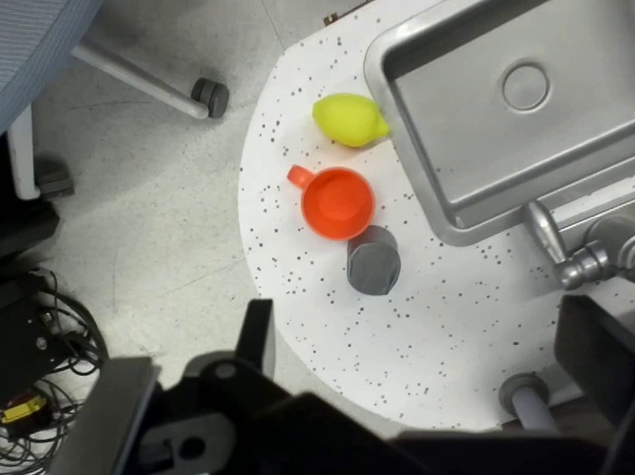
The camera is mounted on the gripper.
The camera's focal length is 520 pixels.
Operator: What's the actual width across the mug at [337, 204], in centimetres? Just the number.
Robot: 6
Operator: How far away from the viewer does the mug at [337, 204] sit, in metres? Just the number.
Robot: 0.43
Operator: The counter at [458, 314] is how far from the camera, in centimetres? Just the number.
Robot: 46
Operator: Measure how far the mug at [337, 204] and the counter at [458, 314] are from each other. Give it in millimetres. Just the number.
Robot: 146
